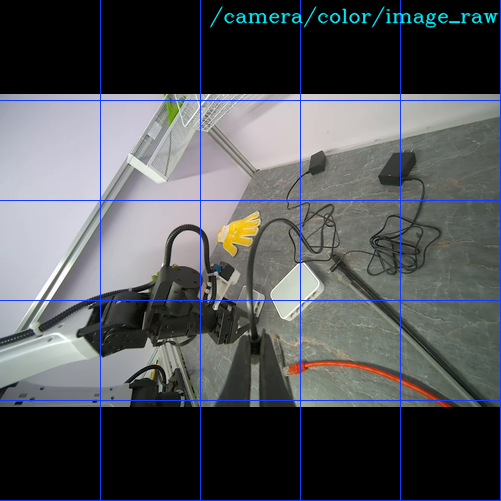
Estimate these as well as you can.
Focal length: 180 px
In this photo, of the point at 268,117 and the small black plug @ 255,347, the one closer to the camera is the small black plug @ 255,347.
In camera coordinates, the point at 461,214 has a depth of 25 cm.
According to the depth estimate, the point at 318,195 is 45 cm from the camera.
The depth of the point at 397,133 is 37 cm.
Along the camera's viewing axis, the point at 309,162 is 54 cm out.
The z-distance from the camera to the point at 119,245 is 60 cm.
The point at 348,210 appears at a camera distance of 38 cm.
